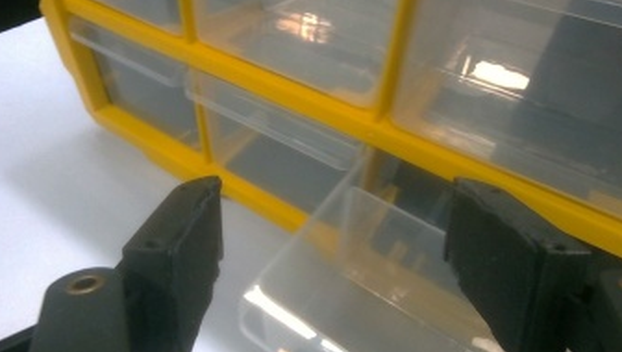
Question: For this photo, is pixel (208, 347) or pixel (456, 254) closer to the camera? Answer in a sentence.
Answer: Pixel (456, 254) is nearer the lens.

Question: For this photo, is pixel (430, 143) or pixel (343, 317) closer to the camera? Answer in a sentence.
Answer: Pixel (430, 143) is nearer the lens.

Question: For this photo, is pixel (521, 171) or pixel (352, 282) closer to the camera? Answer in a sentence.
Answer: Pixel (521, 171) is nearer the lens.

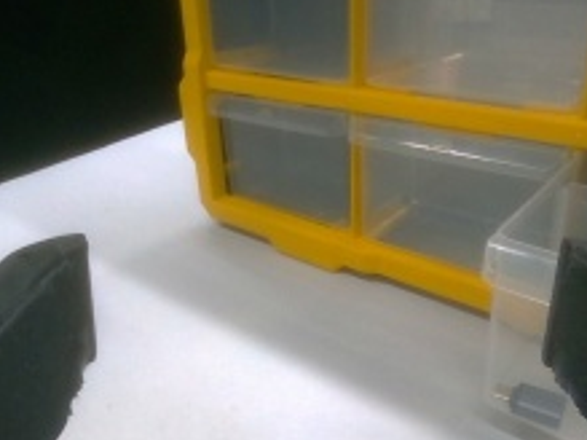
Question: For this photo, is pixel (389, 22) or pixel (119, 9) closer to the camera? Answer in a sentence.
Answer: Pixel (389, 22) is nearer the lens.

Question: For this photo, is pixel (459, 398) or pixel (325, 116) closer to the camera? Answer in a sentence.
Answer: Pixel (459, 398) is nearer the lens.

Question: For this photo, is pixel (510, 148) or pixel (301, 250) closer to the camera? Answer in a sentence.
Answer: Pixel (510, 148) is nearer the lens.

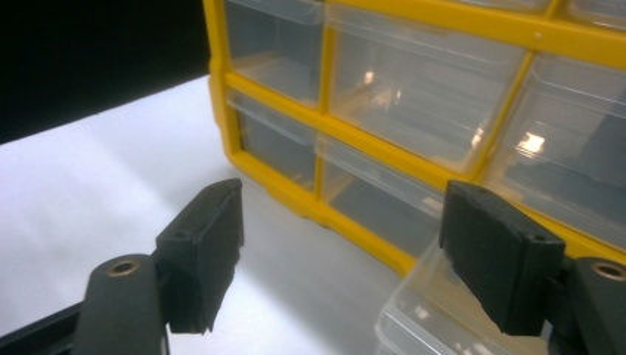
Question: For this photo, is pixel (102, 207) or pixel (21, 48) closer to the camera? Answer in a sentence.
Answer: Pixel (102, 207) is nearer the lens.

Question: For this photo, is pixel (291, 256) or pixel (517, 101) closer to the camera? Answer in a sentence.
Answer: Pixel (517, 101) is nearer the lens.

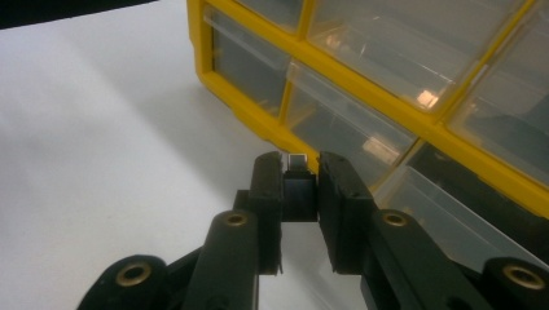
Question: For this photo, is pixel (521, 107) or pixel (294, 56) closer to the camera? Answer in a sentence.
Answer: Pixel (521, 107) is nearer the lens.

